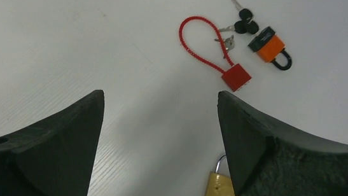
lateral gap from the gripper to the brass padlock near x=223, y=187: right 3.3 inches
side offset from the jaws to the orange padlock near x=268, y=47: right 6.6 inches
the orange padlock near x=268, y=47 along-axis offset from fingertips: 7.5 inches
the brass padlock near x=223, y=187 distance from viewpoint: 13.1 inches
